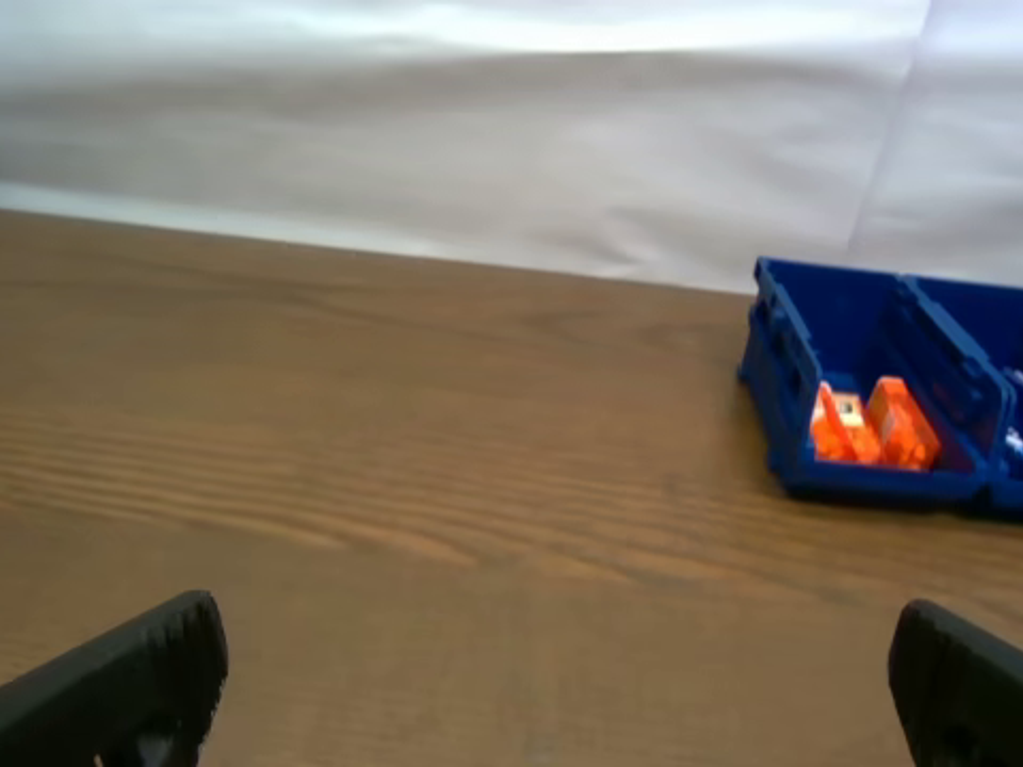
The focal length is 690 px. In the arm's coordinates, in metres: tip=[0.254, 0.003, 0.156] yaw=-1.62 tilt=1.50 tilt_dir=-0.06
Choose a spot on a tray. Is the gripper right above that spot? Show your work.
Tray: pixel (879, 474)
Spot straight below the gripper: below the image
Error right in the image ≈ 0.172 m
Error up in the image ≈ 0.227 m
Image right, in the arm's axes = (cos(yaw), sin(yaw)) = (cos(-1.62), sin(-1.62)) = (-0.049, -0.999)
Image up, in the arm's axes = (-sin(yaw), cos(yaw)) = (0.999, -0.049)
Move = error right · image right + error up · image up = 0.172 · (-0.049, -0.999) + 0.227 · (0.999, -0.049) = (0.218, -0.183) m
Goal = tip + move = (0.254, 0.003) + (0.218, -0.183) = (0.472, -0.180) m
Distance to move = √(0.218² + (-0.183)²) = 0.285 m
Lined up (within 0.02 m)? 0.285 ≥ 0.02, so no
